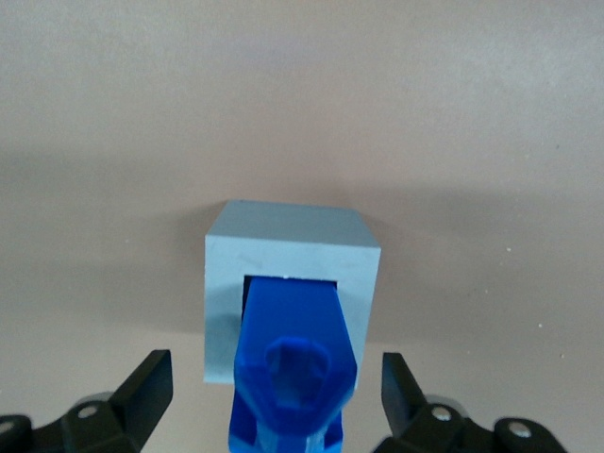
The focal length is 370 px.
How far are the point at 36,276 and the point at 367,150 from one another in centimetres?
25.8

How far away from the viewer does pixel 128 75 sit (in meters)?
0.229

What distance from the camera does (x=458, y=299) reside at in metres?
0.290

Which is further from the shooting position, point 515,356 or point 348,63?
point 515,356

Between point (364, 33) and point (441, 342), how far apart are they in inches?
9.54

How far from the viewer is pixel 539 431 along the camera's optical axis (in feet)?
0.286

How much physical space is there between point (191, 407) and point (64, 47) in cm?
28.4

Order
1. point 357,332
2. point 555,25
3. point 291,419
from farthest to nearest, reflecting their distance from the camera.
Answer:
point 555,25 → point 357,332 → point 291,419

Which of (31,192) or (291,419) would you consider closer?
(291,419)

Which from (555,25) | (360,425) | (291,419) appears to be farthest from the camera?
(360,425)

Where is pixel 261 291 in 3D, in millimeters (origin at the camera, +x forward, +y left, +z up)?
(180, 22, -32)

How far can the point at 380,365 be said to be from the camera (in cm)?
30.6

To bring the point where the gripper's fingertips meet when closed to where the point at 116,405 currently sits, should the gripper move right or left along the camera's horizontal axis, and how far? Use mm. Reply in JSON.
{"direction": "left", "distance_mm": 45}

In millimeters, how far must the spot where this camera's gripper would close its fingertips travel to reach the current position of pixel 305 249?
54

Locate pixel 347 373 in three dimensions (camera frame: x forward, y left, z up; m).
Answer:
(0.133, -0.015, -0.054)

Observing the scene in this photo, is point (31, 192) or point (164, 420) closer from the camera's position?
point (31, 192)

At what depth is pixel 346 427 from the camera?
0.324 meters

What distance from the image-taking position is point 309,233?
0.202 metres

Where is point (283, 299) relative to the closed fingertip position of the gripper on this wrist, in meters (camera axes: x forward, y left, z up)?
(0.020, 0.001, 0.018)

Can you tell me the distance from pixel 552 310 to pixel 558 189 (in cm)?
10.3

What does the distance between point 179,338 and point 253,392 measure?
0.186 meters

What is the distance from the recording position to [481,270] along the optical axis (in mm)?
283

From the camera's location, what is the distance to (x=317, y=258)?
18.9 centimetres

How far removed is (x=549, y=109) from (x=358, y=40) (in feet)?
0.466

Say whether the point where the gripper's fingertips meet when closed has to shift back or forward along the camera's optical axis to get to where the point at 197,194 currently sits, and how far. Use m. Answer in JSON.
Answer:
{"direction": "forward", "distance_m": 0.099}

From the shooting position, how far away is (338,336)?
15.0 cm

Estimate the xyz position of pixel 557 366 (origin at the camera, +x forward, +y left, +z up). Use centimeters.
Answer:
(31.5, -22.0, -12.2)
